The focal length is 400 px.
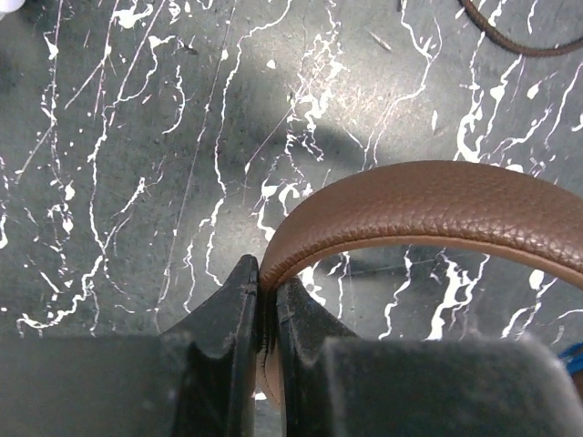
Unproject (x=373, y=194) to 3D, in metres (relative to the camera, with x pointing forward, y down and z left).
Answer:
(0.100, -0.006, -0.021)

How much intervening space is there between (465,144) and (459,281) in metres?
0.094

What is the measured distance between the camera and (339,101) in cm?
23.3

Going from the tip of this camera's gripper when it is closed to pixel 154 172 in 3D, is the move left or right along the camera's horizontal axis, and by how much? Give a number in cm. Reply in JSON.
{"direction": "left", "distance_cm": 7.5}

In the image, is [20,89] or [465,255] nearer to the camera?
[20,89]

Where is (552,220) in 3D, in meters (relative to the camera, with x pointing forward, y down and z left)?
(0.091, 0.001, -0.059)

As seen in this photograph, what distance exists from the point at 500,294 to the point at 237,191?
19.7cm

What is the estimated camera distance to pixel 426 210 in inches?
3.72

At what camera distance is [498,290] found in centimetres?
28.0

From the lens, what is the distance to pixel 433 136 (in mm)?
244

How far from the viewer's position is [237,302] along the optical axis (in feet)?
0.322

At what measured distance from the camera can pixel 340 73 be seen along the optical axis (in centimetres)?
22.9

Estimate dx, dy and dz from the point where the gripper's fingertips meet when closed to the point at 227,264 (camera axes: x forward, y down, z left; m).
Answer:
(0.112, 0.011, 0.033)

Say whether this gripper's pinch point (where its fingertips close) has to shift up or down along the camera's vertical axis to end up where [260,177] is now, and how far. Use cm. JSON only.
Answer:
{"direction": "up", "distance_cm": 4.5}

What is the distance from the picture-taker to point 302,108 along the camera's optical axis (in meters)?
0.234

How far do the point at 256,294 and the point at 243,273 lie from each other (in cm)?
1.9

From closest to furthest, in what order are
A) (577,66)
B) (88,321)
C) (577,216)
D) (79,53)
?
(577,216) → (79,53) → (577,66) → (88,321)

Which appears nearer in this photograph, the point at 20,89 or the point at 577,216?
the point at 577,216

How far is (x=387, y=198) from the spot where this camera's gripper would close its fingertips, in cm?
6.5

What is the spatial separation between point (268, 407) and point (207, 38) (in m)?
0.260

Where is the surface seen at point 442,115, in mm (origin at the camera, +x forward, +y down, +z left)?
(240, -62, -90)

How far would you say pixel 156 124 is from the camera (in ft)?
0.756

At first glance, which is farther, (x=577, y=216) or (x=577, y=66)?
(x=577, y=66)

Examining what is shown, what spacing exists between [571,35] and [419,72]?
0.288ft

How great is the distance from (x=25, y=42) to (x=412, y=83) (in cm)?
22.1

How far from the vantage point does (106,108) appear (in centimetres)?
22.6

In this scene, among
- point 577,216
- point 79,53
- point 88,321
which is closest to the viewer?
point 577,216
